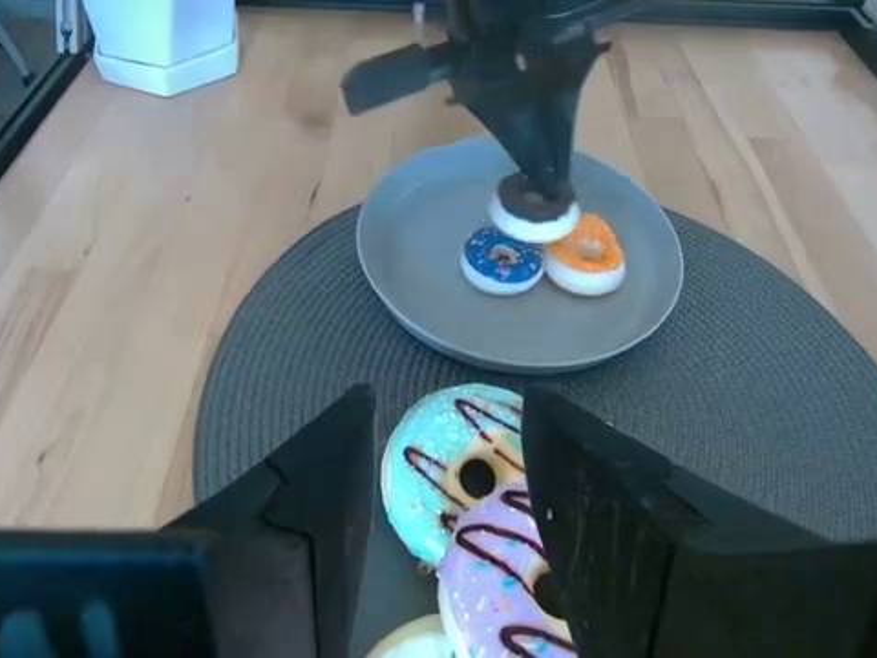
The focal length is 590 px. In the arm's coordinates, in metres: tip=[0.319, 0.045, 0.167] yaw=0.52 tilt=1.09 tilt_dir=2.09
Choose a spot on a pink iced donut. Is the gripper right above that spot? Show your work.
Pink iced donut: at (496, 587)
Going straight down, the gripper lands at: (426, 628)
Offset right in the image ≈ 0.023 m
Offset up in the image ≈ 0.008 m
Image right, in the arm's axes = (cos(yaw), sin(yaw)) = (cos(0.52), sin(0.52)) = (0.868, 0.497)
Image up, in the arm's axes = (-sin(yaw), cos(yaw)) = (-0.497, 0.868)
Move = offset right * image right + offset up * image up = 0.023 * (0.868, 0.497) + 0.008 * (-0.497, 0.868) = (0.016, 0.018) m
New position = tip + move = (0.319, 0.045) + (0.016, 0.018) = (0.335, 0.063) m
Length of the move = sqrt(0.016^2 + 0.018^2) = 0.024 m
Lined up (within 0.02 m)? 0.024 >= 0.02, so no
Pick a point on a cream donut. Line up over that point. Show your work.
Cream donut: at (455, 441)
Going straight down, the gripper lands at: (426, 628)
Offset right in the image ≈ 0.014 m
Offset up in the image ≈ 0.073 m
Image right, in the arm's axes = (cos(yaw), sin(yaw)) = (cos(0.52), sin(0.52)) = (0.868, 0.497)
Image up, in the arm's axes = (-sin(yaw), cos(yaw)) = (-0.497, 0.868)
Move = offset right * image right + offset up * image up = 0.014 * (0.868, 0.497) + 0.073 * (-0.497, 0.868) = (-0.024, 0.070) m
New position = tip + move = (0.319, 0.045) + (-0.024, 0.070) = (0.295, 0.115) m
Length of the move = sqrt((-0.024)^2 + 0.070^2) = 0.074 m
Already lined up (within 0.02 m)? 0.074 >= 0.02, so no
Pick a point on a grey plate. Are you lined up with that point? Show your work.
Grey plate: at (545, 331)
Going straight down, the gripper lands at: (426, 628)
Offset right in the image ≈ 0.073 m
Offset up in the image ≈ 0.164 m
Image right, in the arm's axes = (cos(yaw), sin(yaw)) = (cos(0.52), sin(0.52)) = (0.868, 0.497)
Image up, in the arm's axes = (-sin(yaw), cos(yaw)) = (-0.497, 0.868)
Move = offset right * image right + offset up * image up = 0.073 * (0.868, 0.497) + 0.164 * (-0.497, 0.868) = (-0.018, 0.179) m
New position = tip + move = (0.319, 0.045) + (-0.018, 0.179) = (0.301, 0.224) m
Length of the move = sqrt((-0.018)^2 + 0.179^2) = 0.180 m
Lined up (within 0.02 m)? 0.180 >= 0.02, so no
